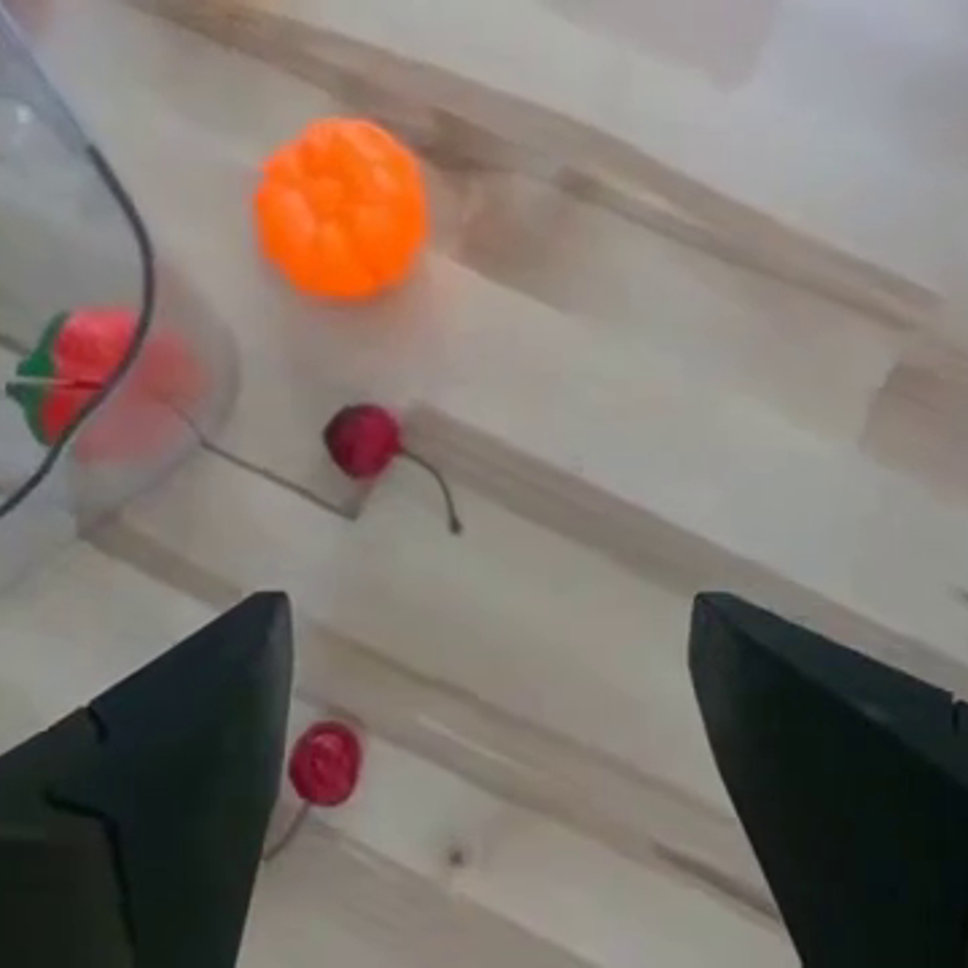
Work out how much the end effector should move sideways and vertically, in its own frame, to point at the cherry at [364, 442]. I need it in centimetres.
left 3.2 cm and down 2.4 cm
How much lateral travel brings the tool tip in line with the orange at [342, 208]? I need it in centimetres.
left 3.7 cm
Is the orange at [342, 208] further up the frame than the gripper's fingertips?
yes
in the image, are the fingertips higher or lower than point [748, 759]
higher
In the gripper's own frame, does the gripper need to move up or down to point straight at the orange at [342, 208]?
up
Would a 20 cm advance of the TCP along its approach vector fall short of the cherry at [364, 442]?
no
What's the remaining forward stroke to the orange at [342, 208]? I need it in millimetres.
161 mm
